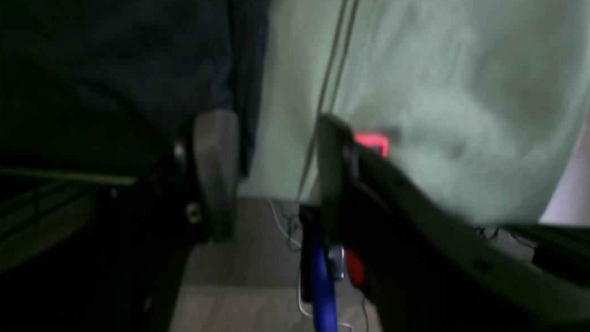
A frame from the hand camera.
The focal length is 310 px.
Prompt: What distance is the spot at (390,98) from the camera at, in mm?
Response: Its depth is about 191 mm.

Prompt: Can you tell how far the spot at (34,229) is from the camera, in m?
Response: It's about 0.446 m away.

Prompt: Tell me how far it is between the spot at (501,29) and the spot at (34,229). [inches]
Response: roughly 24.2 in

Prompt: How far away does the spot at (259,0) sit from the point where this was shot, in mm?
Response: 165 mm from the camera.

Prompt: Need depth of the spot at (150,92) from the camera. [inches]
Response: Roughly 6.3 in from the viewpoint.

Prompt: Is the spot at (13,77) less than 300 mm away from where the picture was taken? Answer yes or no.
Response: yes

